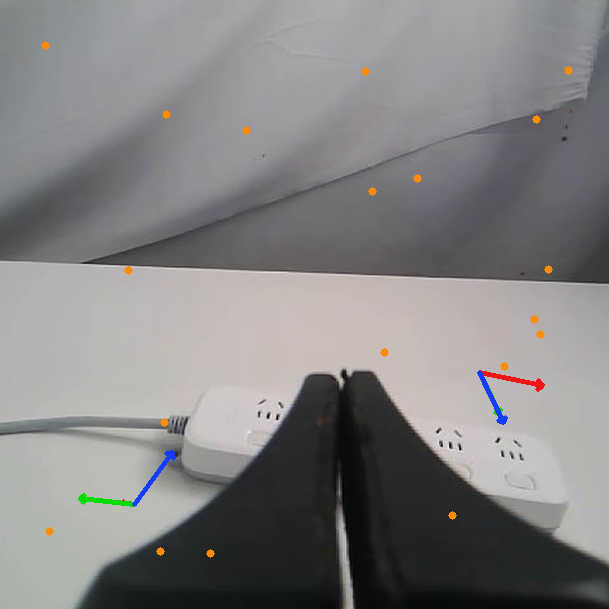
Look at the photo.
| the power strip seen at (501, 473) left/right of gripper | Right |
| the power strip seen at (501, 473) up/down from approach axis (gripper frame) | 186 mm down |
